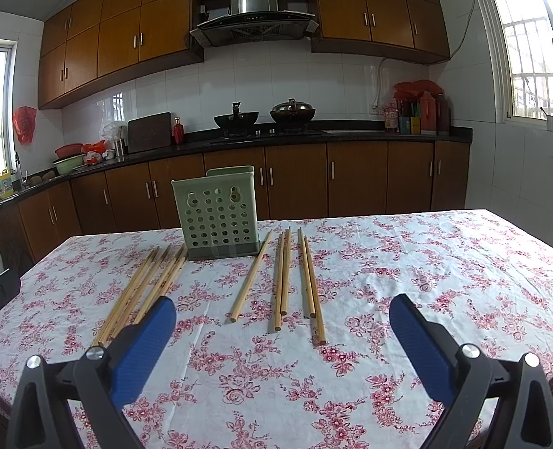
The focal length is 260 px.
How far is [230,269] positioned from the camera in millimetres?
393

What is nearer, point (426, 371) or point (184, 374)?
point (426, 371)

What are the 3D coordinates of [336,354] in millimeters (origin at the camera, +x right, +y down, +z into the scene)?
(58, 127, 225)

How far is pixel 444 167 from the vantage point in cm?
152.2

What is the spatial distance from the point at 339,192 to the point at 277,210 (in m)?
0.413

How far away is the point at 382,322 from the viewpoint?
25.5 cm

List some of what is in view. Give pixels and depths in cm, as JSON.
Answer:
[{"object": "table", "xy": [451, 272], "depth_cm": 32.4}, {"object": "green perforated holder", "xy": [218, 222], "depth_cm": 40.5}]

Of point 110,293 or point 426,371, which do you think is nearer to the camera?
point 426,371

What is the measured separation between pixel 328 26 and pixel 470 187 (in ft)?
5.127

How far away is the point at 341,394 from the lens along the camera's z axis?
7.17 inches

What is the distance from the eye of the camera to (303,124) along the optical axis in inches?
65.83

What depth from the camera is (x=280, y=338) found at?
0.254 m

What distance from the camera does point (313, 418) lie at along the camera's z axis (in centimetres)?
16.2

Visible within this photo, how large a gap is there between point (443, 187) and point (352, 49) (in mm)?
1262

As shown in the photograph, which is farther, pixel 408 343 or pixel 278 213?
pixel 278 213

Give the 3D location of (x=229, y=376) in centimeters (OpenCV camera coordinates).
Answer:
(-4.4, 14.2, 20.7)

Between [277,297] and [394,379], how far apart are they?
0.566ft

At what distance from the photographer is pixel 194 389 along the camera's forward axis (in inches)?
7.53
